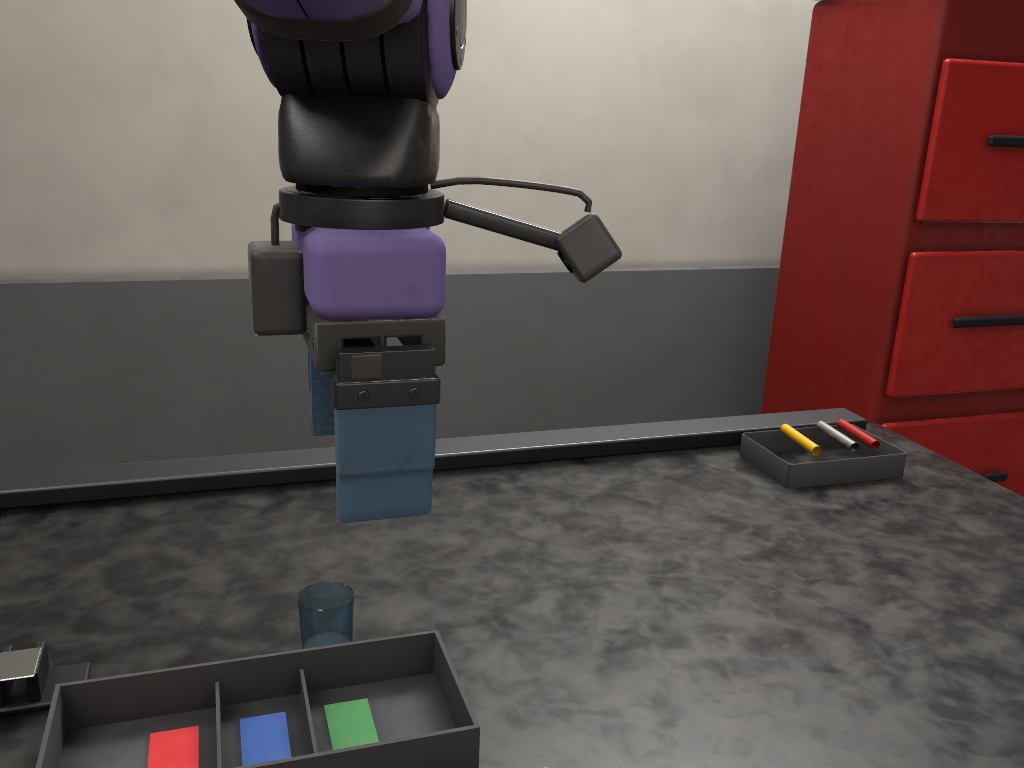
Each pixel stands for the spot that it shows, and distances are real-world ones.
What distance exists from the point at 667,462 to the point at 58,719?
955 mm

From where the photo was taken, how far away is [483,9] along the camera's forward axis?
291.2 cm

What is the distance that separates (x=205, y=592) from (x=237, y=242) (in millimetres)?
2044

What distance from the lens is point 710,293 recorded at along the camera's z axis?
11.207 feet

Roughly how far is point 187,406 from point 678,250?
181.4 cm

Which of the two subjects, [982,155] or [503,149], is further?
[503,149]

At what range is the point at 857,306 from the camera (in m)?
2.669

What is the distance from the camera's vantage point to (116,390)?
2856 millimetres

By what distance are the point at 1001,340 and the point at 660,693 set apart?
88.17 inches

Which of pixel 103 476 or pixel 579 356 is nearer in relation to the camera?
pixel 103 476

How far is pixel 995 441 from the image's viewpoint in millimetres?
2789

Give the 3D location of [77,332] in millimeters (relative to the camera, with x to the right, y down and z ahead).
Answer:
(-1320, -156, 2770)

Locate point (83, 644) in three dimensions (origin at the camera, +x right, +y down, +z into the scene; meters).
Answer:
(-0.438, 0.267, 0.933)

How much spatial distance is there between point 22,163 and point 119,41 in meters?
0.451

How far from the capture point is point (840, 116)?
8.835ft

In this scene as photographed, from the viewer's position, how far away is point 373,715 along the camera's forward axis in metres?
0.839

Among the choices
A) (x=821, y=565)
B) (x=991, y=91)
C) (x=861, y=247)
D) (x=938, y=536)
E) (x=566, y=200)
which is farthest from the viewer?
(x=566, y=200)

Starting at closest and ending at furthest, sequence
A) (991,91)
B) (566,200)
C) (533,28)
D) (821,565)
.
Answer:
(821,565)
(991,91)
(533,28)
(566,200)

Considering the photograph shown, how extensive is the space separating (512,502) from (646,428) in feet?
1.084

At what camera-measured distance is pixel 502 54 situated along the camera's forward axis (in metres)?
2.973

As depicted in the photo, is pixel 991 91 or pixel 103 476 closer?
pixel 103 476

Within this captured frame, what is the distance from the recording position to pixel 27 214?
268.5cm

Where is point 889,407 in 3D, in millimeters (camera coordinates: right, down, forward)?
(1097, 68, 2650)
